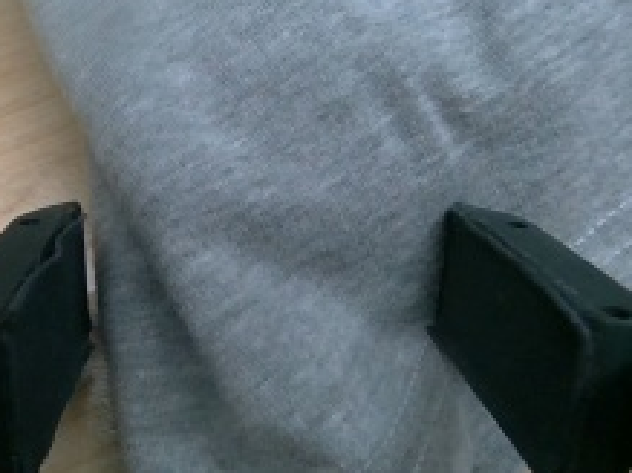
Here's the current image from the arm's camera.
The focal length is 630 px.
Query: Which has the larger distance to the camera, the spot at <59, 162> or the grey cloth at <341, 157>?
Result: spot at <59, 162>
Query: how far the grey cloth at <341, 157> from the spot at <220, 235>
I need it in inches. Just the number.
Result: 0.9
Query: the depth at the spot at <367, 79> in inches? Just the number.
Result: 3.9
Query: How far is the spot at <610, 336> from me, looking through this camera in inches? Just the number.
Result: 2.8
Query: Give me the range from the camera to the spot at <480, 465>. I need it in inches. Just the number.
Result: 3.7
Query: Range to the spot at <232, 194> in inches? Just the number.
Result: 3.4
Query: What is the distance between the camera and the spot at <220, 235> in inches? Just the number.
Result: 3.4
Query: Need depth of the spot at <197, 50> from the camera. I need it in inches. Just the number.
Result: 3.6
